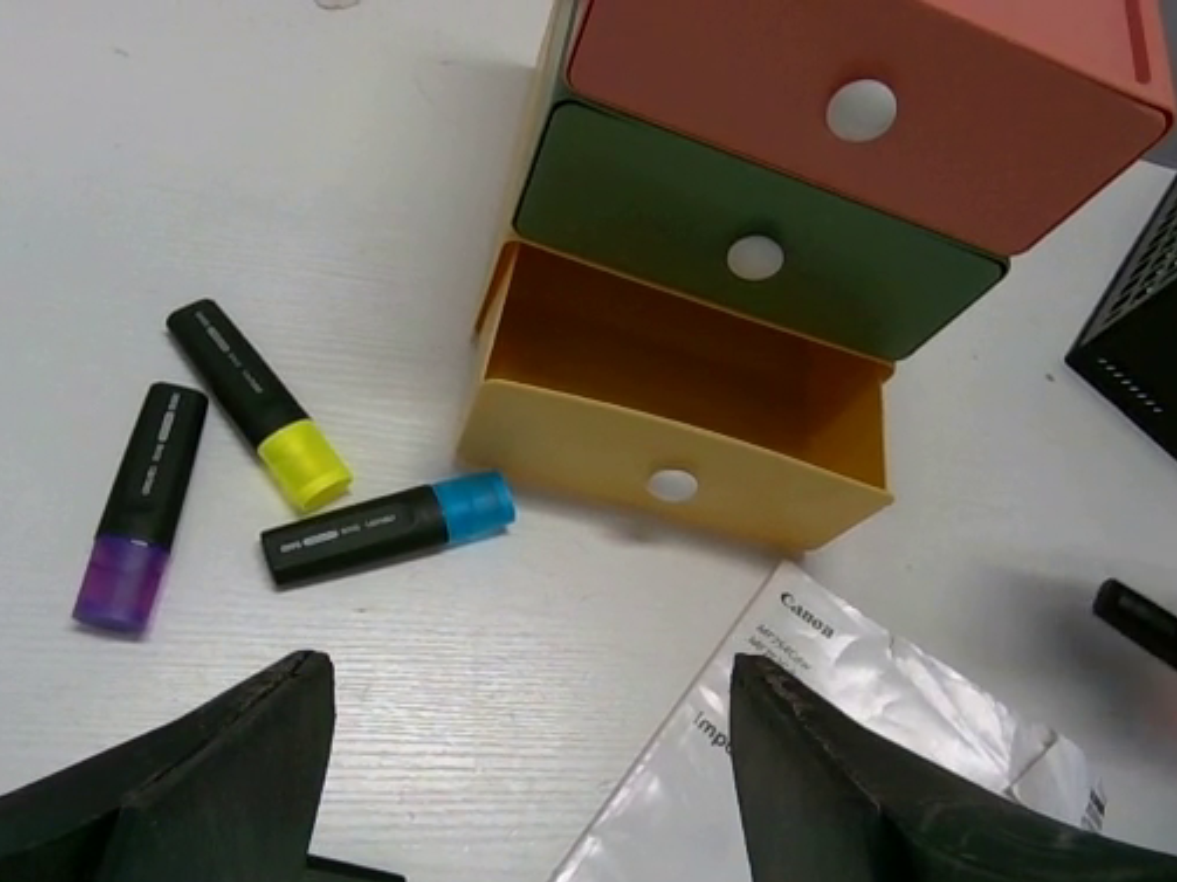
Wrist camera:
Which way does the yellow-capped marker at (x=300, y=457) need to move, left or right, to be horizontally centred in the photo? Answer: Right
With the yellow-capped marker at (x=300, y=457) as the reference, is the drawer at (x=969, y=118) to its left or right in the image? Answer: Right
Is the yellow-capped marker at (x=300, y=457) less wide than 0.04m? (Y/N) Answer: Y
